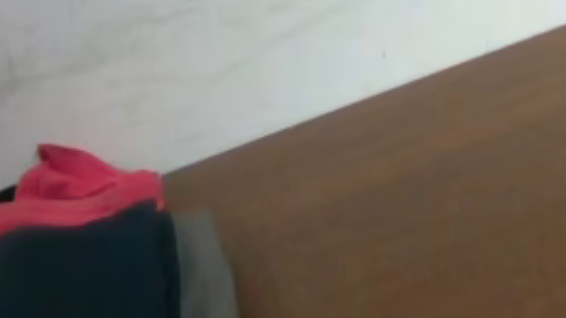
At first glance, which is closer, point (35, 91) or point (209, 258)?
point (209, 258)

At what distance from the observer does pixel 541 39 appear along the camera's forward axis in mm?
622

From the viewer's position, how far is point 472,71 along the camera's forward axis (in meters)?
0.612

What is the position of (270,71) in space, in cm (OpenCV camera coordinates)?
(-0.9, -7.6, 61.9)

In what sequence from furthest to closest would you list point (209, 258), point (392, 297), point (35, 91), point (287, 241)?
point (35, 91)
point (287, 241)
point (209, 258)
point (392, 297)

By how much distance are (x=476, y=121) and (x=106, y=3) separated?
310 mm

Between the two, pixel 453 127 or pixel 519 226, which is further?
pixel 453 127

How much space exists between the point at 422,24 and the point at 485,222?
0.257m

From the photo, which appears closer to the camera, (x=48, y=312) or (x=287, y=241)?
(x=48, y=312)

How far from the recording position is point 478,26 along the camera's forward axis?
0.625 m

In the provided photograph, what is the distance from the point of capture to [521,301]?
0.348 m

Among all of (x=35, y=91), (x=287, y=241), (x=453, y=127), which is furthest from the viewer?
(x=35, y=91)

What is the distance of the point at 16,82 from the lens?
1.961 ft

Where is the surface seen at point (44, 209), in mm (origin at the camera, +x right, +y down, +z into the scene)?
(-185, 40, 569)

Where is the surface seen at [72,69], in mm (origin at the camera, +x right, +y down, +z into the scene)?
(-171, -73, 599)

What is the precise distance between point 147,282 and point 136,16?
0.884 feet

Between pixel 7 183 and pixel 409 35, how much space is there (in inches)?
14.75

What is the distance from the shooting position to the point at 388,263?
41.6 cm

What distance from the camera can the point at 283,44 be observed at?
61.0 centimetres

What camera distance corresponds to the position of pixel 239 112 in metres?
0.632

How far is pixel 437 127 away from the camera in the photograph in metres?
0.542

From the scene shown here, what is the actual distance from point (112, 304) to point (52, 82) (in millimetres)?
277

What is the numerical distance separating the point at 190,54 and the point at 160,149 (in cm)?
9.1
